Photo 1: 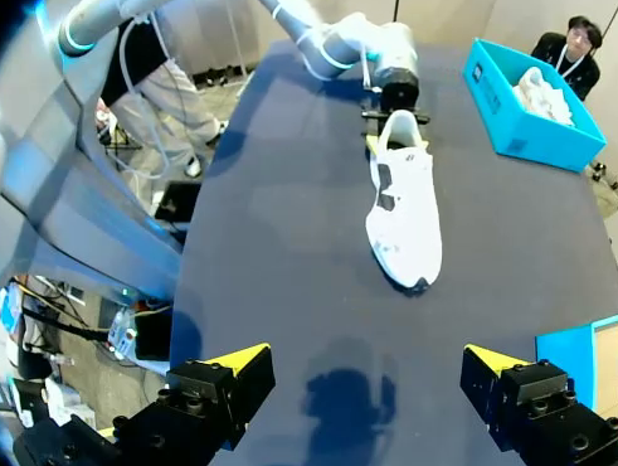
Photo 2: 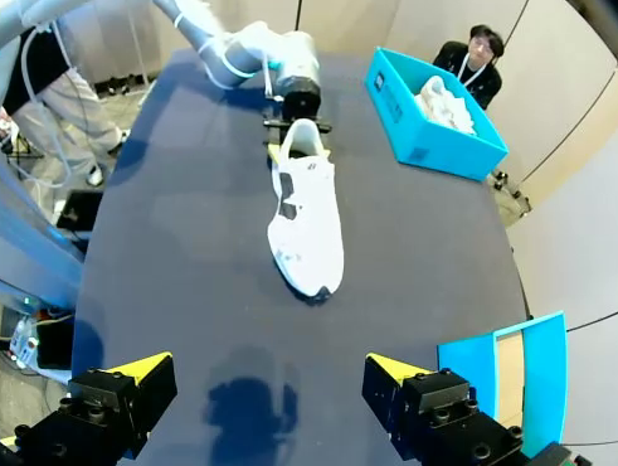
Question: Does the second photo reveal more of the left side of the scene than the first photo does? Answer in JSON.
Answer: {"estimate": "no"}

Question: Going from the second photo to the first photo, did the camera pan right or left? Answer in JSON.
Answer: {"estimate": "left"}

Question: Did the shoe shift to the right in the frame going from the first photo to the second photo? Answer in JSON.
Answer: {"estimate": "no"}

